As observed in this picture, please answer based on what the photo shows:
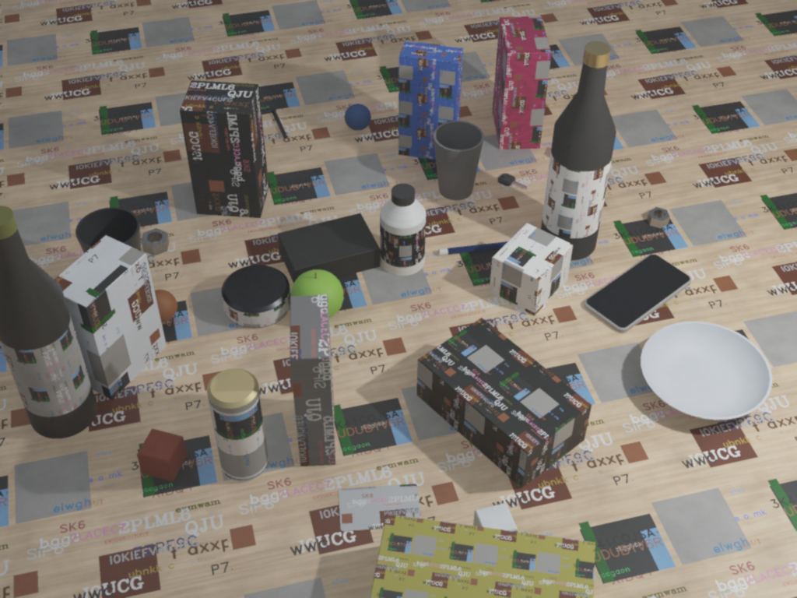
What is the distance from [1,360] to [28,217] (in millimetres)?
261

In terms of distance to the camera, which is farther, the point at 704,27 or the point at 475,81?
the point at 704,27

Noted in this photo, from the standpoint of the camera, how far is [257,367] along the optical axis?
4.329ft

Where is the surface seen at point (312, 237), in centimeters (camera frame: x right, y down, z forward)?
(-11.2, -8.1, 143.2)

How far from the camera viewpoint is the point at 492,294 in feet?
4.617

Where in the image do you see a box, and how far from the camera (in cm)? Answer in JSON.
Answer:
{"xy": [530, 269], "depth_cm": 134.8}

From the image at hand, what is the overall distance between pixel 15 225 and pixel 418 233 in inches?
20.20

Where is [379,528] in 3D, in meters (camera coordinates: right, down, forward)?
(-0.020, 0.242, 1.161)

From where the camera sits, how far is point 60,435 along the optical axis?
48.78 inches

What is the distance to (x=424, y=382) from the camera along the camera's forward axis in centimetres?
125.8

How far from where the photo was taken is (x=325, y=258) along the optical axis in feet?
4.607

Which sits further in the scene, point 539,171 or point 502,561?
point 539,171

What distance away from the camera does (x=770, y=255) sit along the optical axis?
1461 millimetres

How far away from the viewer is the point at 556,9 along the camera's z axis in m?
1.893

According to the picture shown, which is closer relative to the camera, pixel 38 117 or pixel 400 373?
pixel 400 373

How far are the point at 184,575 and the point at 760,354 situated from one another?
0.705m

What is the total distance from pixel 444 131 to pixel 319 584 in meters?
0.668

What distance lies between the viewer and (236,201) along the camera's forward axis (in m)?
1.490
